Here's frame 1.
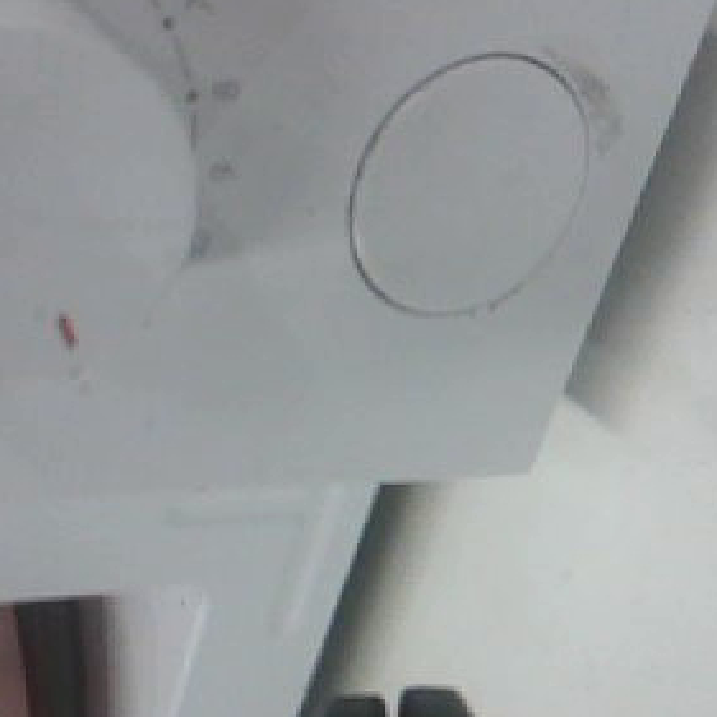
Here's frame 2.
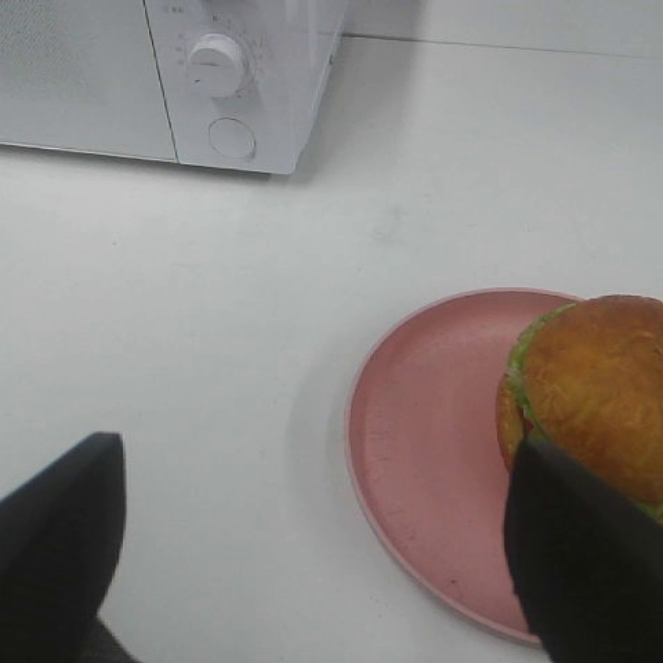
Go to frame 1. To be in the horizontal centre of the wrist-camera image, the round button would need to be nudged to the left.
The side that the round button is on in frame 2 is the left.
